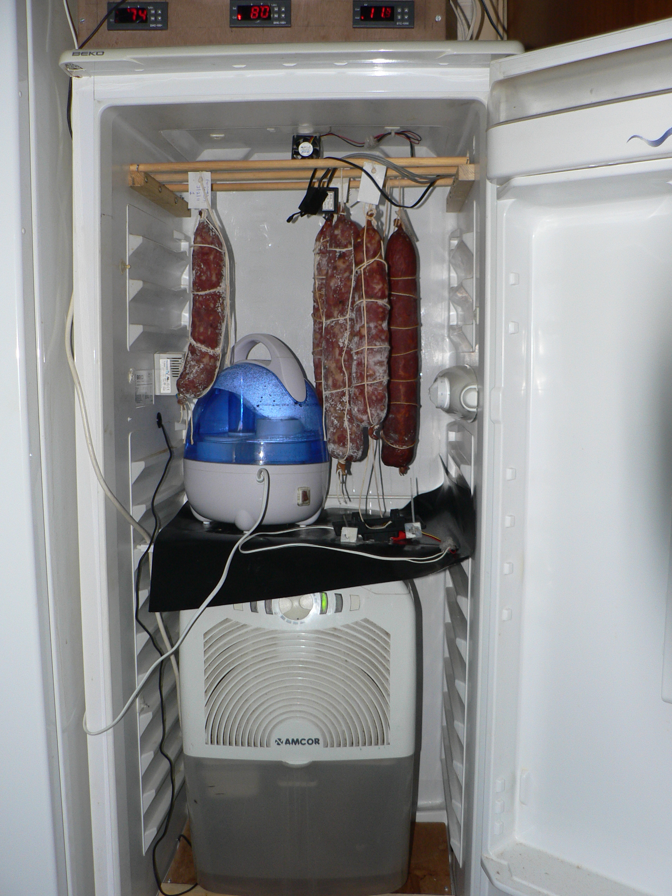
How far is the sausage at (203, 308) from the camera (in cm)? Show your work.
Edges: (206, 210), (184, 404)
Physical span ≈ 26.5 cm
Span in the image = sqrt((206 - 184)^2 + (404 - 210)^2) = 195 px
Focal length ≈ 930 px
Distance = focal length * physical span / span in the image = 930 * 26.5 / 195 = 126.4 cm
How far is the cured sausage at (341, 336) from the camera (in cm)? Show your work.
Edges: (339, 213), (346, 460)
Physical span ≈ 35.8 cm
Span in the image = sqrt((346 - 339)^2 + (460 - 213)^2) = 247 px
Distance = focal length * physical span / span in the image = 930 * 35.8 / 247 = 134.8 cm
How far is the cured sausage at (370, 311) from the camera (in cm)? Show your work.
Edges: (371, 216), (366, 427)
Physical span ≈ 28.9 cm
Span in the image = sqrt((371 - 366)^2 + (427 - 216)^2) = 211 px
Distance = focal length * physical span / span in the image = 930 * 28.9 / 211 = 127.4 cm
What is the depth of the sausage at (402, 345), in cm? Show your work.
Edges: (404, 228), (399, 471)
Physical span ≈ 37.6 cm
Span in the image = sqrt((404 - 399)^2 + (471 - 228)^2) = 243 px
Distance = focal length * physical span / span in the image = 930 * 37.6 / 243 = 143.9 cm
